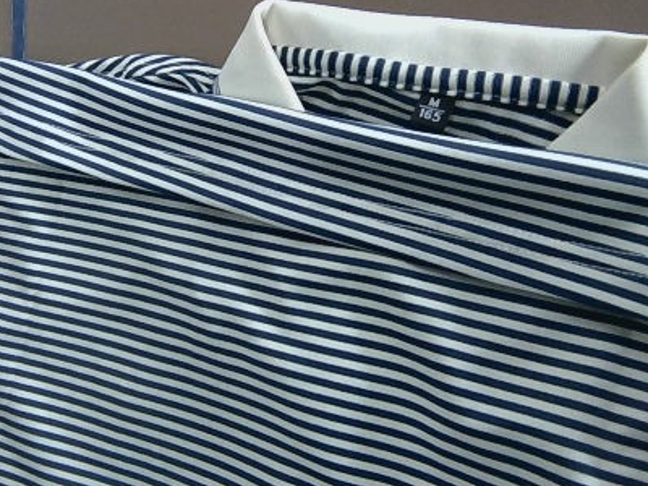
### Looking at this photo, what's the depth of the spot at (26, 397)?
331 mm

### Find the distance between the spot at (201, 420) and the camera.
299 mm

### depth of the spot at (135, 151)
295 mm

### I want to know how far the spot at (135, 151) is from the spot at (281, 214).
69 mm

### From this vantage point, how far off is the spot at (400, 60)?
282 mm

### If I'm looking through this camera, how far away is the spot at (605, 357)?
245 mm

